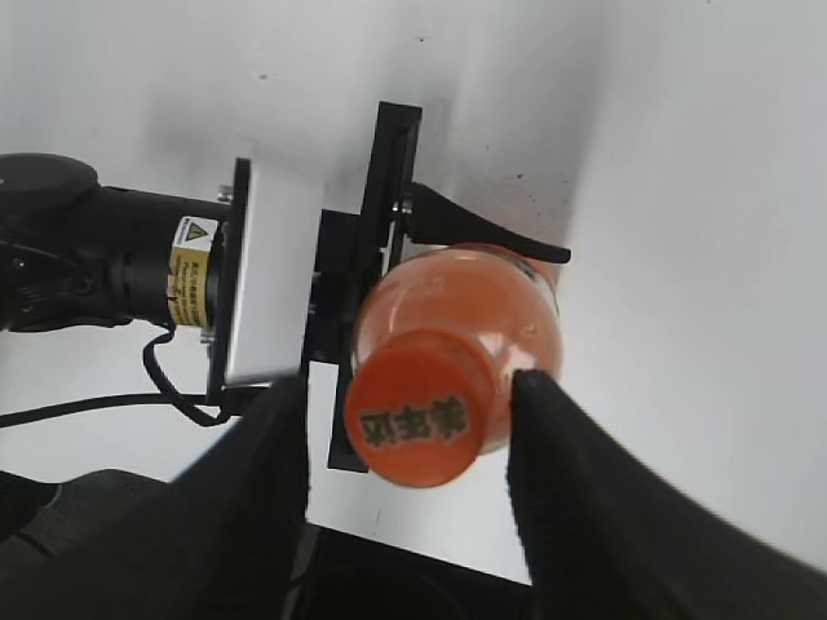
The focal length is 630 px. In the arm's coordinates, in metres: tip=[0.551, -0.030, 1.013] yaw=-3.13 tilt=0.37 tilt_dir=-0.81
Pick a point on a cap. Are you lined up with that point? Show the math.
Cap: pixel (416, 416)
Going straight down, the gripper lands at: (410, 420)
Gap right in the image ≈ 0.001 m
Gap up in the image ≈ 0.001 m
Image right, in the arm's axes = (cos(yaw), sin(yaw)) = (cos(-3.13), sin(-3.13)) = (-1.000, -0.012)
Image up, in the arm's axes = (-sin(yaw), cos(yaw)) = (0.012, -1.000)
Move = gap right × image right + gap up × image up = 0.001 × (-1.000, -0.012) + 0.001 × (0.012, -1.000) = (-0.001, -0.001) m
Target = tip + move = (0.551, -0.030) + (-0.001, -0.001) = (0.550, -0.031) m
Length of the move = √((-0.001)² + (-0.001)²) = 0.001 m
Lined up (within 0.02 m)? 0.001 < 0.02, so yes
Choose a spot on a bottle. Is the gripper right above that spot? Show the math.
Bottle: pixel (504, 304)
Going straight down, the gripper lands at: (410, 420)
Gap right in the image ≈ 0.013 m
Gap up in the image ≈ 0.016 m
Image right, in the arm's axes = (cos(yaw), sin(yaw)) = (cos(-3.13), sin(-3.13)) = (-1.000, -0.012)
Image up, in the arm's axes = (-sin(yaw), cos(yaw)) = (0.012, -1.000)
Move = gap right × image right + gap up × image up = 0.013 × (-1.000, -0.012) + 0.016 × (0.012, -1.000) = (-0.013, -0.016) m
Target = tip + move = (0.551, -0.030) + (-0.013, -0.016) = (0.538, -0.046) m
Length of the move = √((-0.013)² + (-0.016)²) = 0.021 m
Lined up (within 0.02 m)? 0.021 ≥ 0.02, so no
